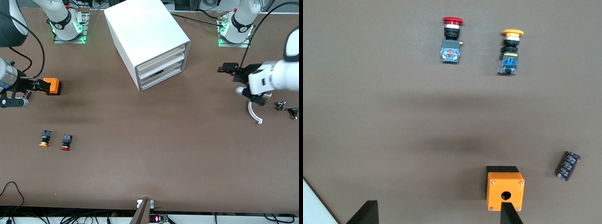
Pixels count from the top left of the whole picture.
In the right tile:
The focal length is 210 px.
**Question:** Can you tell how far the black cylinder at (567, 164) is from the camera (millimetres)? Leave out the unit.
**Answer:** 464

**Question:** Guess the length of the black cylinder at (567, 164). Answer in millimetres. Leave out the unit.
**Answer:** 66

